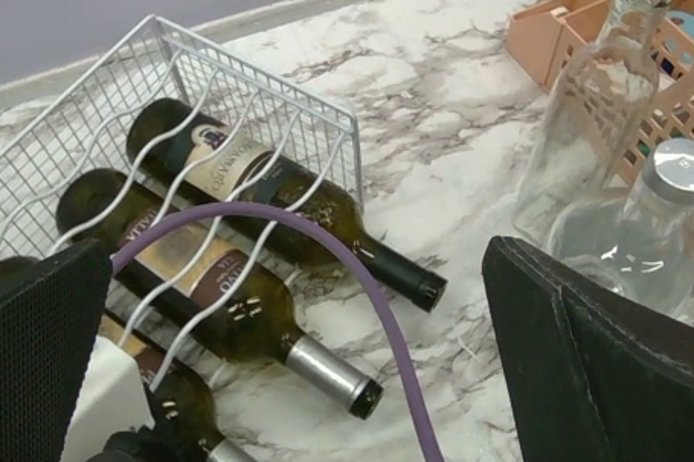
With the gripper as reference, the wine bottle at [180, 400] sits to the left.
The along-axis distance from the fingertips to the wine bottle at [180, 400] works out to 8.6 cm.
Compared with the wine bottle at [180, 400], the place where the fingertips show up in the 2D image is higher.
